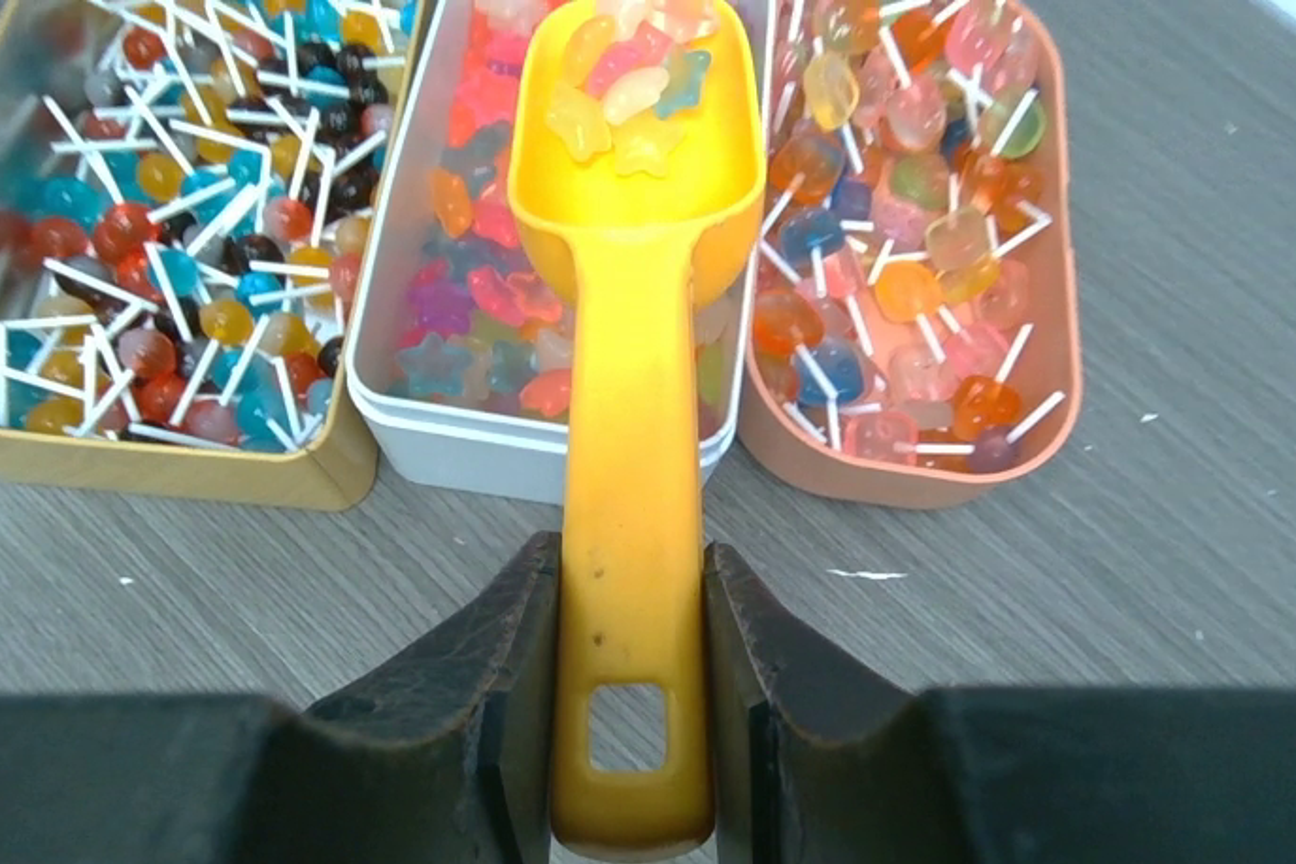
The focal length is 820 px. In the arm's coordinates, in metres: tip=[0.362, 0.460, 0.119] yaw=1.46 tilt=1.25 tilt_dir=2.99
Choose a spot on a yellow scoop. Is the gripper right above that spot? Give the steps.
Yellow scoop: pixel (634, 240)
Where the gripper would land: (633, 562)
Gap right in the image ≈ -0.002 m
Gap up in the image ≈ 0.060 m
Image right, in the arm's axes = (cos(yaw), sin(yaw)) = (cos(1.46), sin(1.46)) = (0.111, 0.994)
Image up, in the arm's axes = (-sin(yaw), cos(yaw)) = (-0.994, 0.111)
Move = gap right × image right + gap up × image up = -0.002 × (0.111, 0.994) + 0.060 × (-0.994, 0.111) = (-0.060, 0.005) m
Target = tip + move = (0.362, 0.460) + (-0.060, 0.005) = (0.302, 0.465) m
Distance to move = √((-0.060)² + 0.005²) = 0.060 m
Lined up (within 0.02 m)? 0.060 ≥ 0.02, so no
